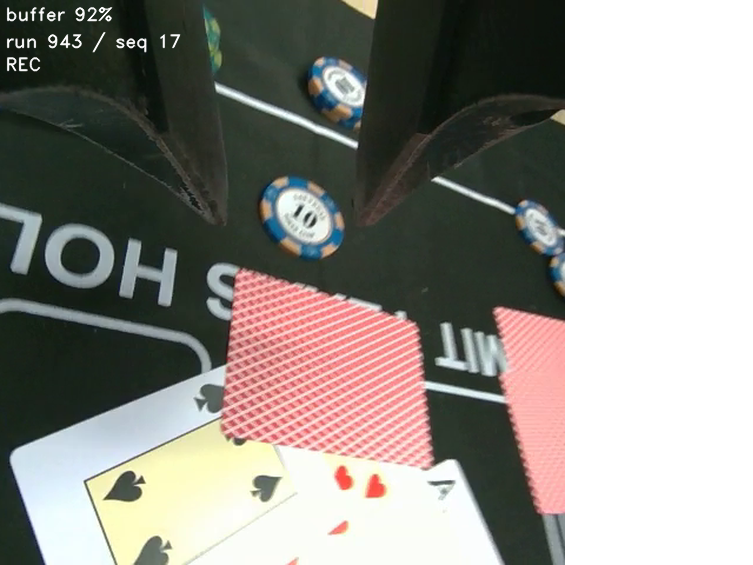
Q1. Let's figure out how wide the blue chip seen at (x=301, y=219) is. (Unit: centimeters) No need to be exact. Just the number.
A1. 4

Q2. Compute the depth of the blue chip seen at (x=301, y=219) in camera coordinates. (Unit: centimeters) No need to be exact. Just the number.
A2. 22

